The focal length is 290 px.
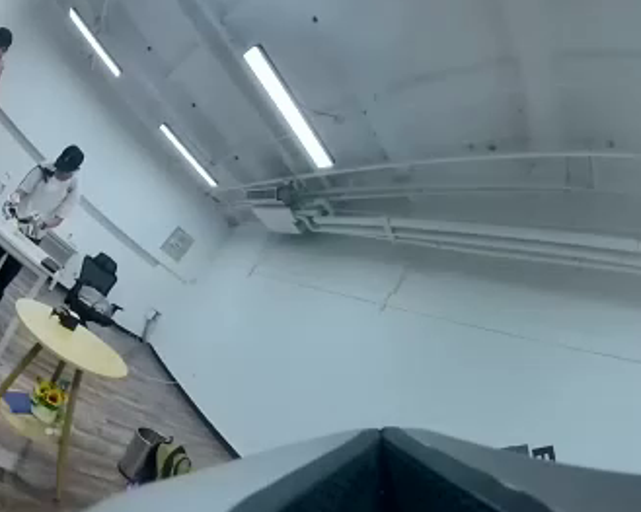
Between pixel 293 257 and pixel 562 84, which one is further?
pixel 293 257

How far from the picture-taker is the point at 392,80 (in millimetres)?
2783

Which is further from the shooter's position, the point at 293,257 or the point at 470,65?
the point at 293,257

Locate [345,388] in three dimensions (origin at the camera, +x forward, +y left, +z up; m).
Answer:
(2.819, -0.224, -1.349)

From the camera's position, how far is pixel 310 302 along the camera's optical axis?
152.80 inches

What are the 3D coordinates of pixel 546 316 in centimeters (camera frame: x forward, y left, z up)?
(208.6, -199.0, -53.0)

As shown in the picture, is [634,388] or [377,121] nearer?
[634,388]

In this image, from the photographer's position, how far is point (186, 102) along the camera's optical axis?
14.937ft

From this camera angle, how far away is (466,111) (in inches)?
102.56

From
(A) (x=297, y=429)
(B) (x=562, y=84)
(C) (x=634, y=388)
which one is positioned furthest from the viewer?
(A) (x=297, y=429)

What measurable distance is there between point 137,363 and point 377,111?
4927 millimetres

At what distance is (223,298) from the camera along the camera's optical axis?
515.9cm

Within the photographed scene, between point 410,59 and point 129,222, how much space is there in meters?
5.544

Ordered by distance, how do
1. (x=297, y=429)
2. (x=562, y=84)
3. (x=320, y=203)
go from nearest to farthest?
(x=562, y=84), (x=297, y=429), (x=320, y=203)

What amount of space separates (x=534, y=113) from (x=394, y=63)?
1.469m

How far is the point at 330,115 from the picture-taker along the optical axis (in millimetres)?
3490

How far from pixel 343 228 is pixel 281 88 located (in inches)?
73.29

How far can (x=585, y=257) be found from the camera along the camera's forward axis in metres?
1.795

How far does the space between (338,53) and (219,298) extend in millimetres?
4227

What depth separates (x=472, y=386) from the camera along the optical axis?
2135 millimetres

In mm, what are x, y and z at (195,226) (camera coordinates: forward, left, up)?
(6317, 2680, 635)

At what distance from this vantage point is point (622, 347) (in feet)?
5.013

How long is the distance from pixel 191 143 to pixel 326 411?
4736 mm
